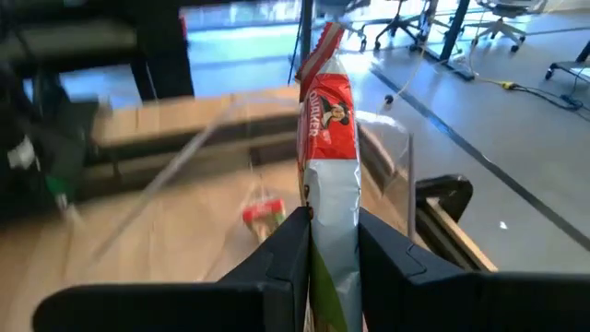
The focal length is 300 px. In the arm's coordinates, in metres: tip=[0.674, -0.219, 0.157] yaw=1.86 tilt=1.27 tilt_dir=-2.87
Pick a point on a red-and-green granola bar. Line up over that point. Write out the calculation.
Red-and-green granola bar: pixel (331, 175)
Going straight down, the gripper lands at: (328, 217)
Offset right in the image ≈ -0.001 m
Offset up in the image ≈ 0.001 m
Image right, in the arm's axes = (cos(yaw), sin(yaw)) = (cos(1.86), sin(1.86)) = (-0.285, 0.958)
Image up, in the arm's axes = (-sin(yaw), cos(yaw)) = (-0.958, -0.285)
Move = offset right × image right + offset up × image up = -0.001 × (-0.285, 0.958) + 0.001 × (-0.958, -0.285) = (-0.001, -0.001) m
Target = tip + move = (0.674, -0.219) + (-0.001, -0.001) = (0.673, -0.220) m
Distance to move = √((-0.001)² + (-0.001)²) = 0.001 m
Lined up already (within 0.02 m)? 0.001 < 0.02, so yes
